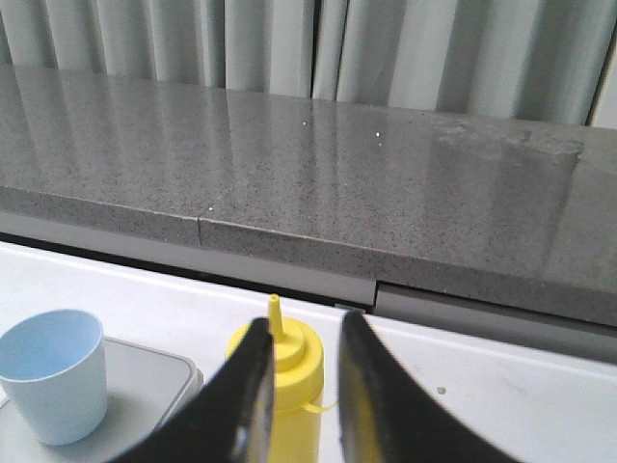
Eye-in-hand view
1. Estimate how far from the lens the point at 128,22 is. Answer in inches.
Approx. 46.7 in
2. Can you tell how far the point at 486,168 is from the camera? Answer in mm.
Approx. 761 mm
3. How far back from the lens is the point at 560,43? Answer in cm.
Approx. 97.7 cm
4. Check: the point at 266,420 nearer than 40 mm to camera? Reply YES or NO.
NO
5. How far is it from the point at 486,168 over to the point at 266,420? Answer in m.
Approx. 0.741 m
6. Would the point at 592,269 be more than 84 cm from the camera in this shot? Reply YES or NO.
NO
